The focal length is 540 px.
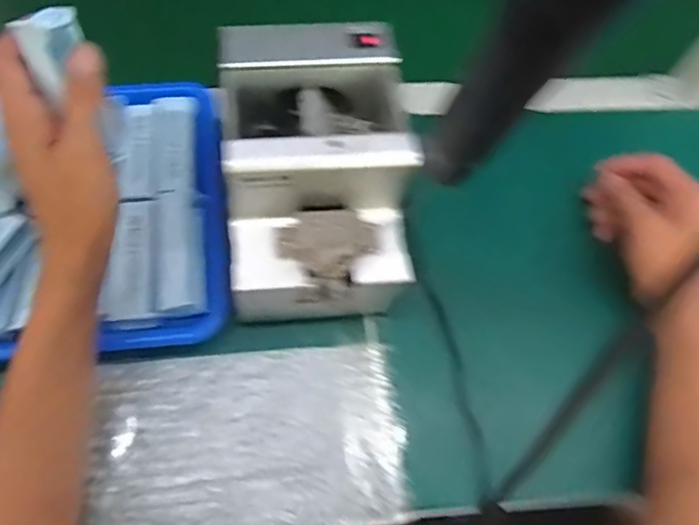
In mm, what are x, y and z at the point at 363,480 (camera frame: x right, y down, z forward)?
(8, 152, 405)

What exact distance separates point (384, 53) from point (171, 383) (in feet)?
0.94

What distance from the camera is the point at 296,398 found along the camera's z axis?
1.370ft

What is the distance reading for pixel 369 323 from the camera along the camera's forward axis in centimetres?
45.2

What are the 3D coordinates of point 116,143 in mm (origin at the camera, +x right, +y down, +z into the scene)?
(-209, -107, 458)

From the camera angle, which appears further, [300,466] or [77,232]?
[300,466]

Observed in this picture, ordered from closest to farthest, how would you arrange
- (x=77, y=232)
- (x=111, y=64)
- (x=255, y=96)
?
(x=77, y=232), (x=255, y=96), (x=111, y=64)

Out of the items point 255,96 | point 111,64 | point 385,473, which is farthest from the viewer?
point 111,64

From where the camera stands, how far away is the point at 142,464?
382 mm

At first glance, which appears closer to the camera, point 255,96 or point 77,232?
point 77,232

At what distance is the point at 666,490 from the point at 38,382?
40.3 centimetres

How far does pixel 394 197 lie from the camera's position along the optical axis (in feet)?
1.31

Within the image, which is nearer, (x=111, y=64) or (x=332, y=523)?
(x=332, y=523)

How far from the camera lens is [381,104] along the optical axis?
1.299ft

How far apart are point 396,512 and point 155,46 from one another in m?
0.53

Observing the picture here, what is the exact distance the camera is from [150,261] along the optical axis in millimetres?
412

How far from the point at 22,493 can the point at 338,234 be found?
0.24m

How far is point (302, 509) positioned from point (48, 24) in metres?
0.35

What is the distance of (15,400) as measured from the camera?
11.79 inches

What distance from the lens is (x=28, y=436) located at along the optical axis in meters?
0.30

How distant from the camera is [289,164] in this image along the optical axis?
1.103ft

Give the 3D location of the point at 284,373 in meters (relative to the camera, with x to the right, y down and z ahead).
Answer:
(-0.051, 0.084, 0.424)

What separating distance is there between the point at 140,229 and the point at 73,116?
0.14 metres
